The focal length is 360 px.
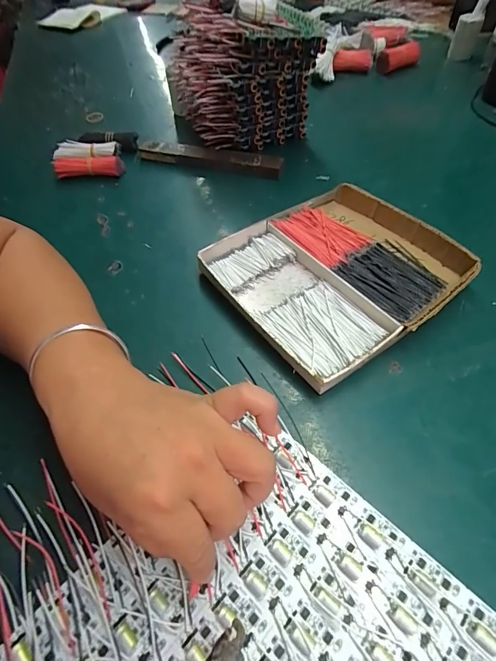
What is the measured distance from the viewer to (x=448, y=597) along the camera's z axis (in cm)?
20.8

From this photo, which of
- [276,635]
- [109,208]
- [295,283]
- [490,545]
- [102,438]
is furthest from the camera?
[109,208]

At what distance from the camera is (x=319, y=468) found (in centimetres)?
25.4

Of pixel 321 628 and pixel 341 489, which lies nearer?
pixel 321 628

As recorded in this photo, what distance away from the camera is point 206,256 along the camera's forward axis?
0.366 m

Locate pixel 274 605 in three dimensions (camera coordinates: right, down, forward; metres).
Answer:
(0.015, 0.159, 0.209)

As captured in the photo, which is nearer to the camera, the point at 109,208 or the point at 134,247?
the point at 134,247

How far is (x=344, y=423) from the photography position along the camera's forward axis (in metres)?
0.275

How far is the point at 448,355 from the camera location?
30.6 cm

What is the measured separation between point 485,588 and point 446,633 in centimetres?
3.6

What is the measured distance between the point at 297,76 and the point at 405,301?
0.334m

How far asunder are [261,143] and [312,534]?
49.8 cm

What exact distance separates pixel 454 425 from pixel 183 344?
0.737 feet

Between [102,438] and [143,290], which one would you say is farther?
[143,290]

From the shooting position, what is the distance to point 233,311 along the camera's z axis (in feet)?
1.136

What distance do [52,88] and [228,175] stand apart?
1.647 feet

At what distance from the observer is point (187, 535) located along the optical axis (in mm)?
173

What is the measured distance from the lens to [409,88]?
0.590 meters

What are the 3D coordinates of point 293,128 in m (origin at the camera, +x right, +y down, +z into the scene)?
(0.066, -0.295, 0.527)

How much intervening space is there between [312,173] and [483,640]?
480mm

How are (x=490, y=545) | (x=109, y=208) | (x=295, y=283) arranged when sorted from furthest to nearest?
1. (x=109, y=208)
2. (x=295, y=283)
3. (x=490, y=545)

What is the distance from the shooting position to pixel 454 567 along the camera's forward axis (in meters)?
0.217

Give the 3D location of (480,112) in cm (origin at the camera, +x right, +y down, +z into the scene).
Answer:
(36.0, -33.9, 56.1)
